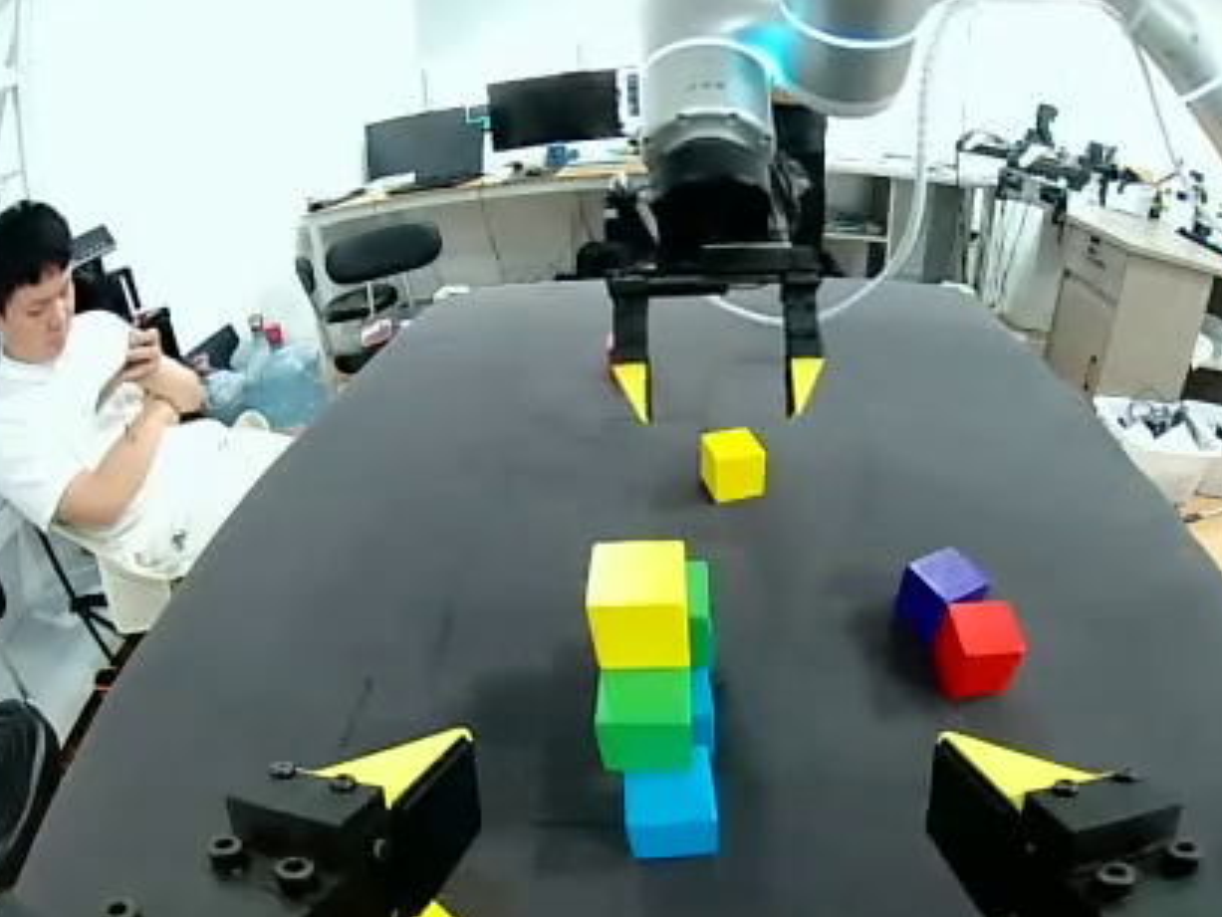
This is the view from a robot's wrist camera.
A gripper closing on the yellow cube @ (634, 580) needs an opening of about 30 millimetres.
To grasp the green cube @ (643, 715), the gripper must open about 30 millimetres.
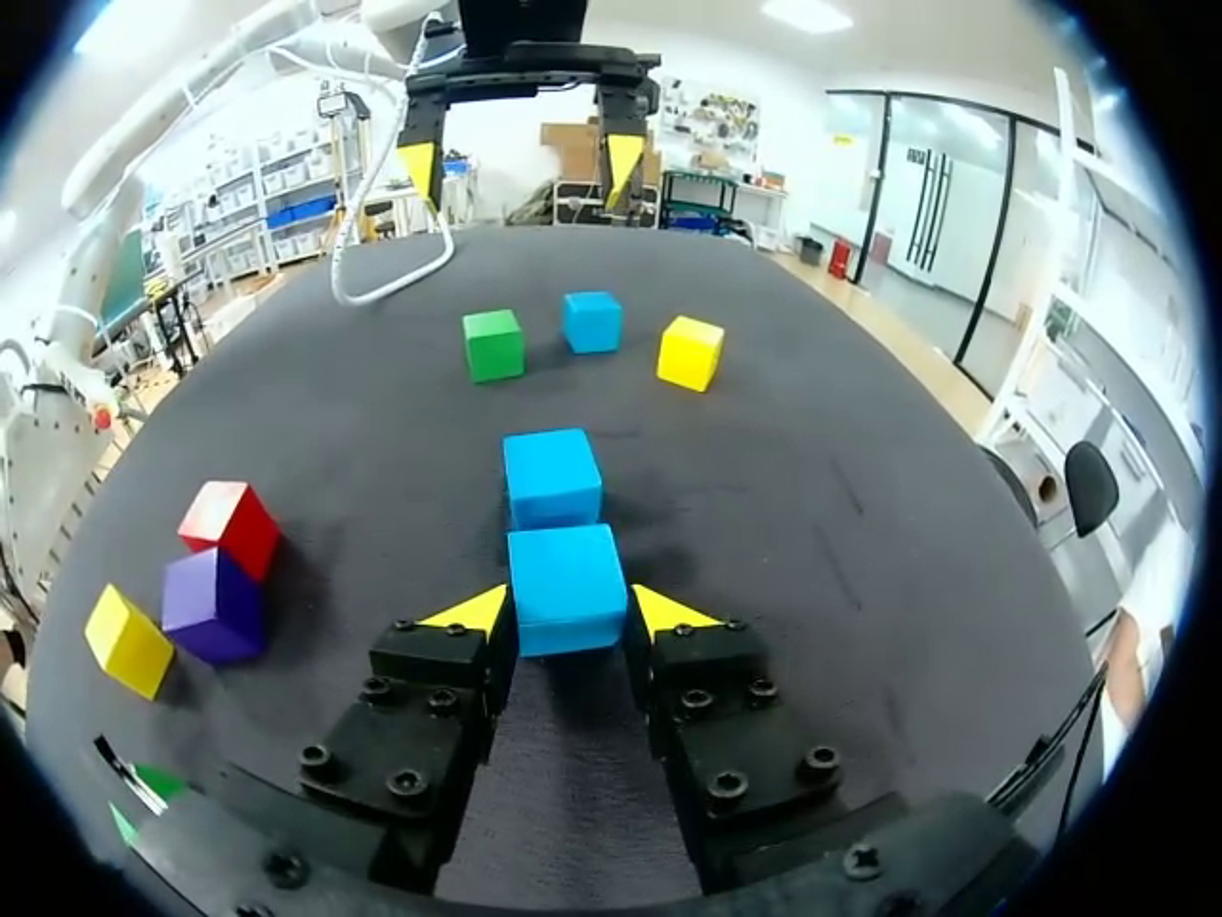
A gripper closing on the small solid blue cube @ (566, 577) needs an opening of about 29 millimetres.
